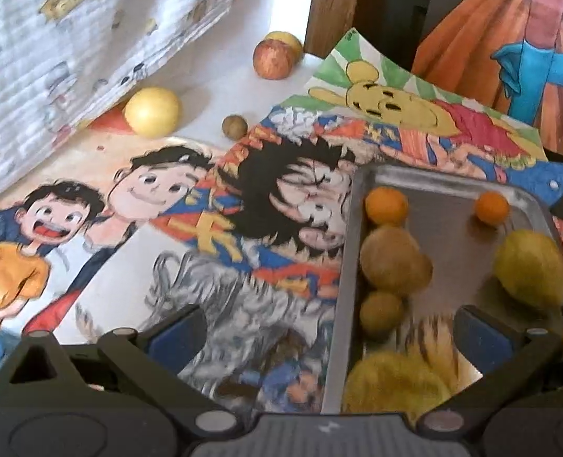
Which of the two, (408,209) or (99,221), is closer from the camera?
(99,221)

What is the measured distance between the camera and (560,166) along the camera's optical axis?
359mm

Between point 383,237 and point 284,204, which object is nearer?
point 383,237

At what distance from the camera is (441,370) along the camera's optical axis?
0.585 feet

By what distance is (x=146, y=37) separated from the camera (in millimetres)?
348

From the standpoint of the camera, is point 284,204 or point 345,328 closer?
point 345,328

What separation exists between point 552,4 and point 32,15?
0.845m

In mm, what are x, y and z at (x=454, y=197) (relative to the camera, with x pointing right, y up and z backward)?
(170, 30, -355)

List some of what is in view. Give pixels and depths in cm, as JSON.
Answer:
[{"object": "blurred yellow fruit", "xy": [395, 380], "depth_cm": 16.2}, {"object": "reddish apple", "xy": [273, 59], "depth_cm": 52.0}, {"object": "small brown fruit", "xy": [381, 310], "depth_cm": 22.9}, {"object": "pale yellow ball", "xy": [153, 111], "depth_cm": 36.3}]

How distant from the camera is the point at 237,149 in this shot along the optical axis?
0.384 m

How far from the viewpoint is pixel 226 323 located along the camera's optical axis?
233 mm

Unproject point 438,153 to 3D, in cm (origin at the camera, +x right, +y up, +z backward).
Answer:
(17.2, 8.3, -39.8)

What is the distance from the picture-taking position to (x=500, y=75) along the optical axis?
681mm

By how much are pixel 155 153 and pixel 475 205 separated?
0.313 m

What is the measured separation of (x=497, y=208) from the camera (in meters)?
0.312

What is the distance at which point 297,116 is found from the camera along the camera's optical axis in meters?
0.452

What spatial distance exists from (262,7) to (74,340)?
564 mm

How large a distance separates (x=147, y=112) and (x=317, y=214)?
0.652 feet
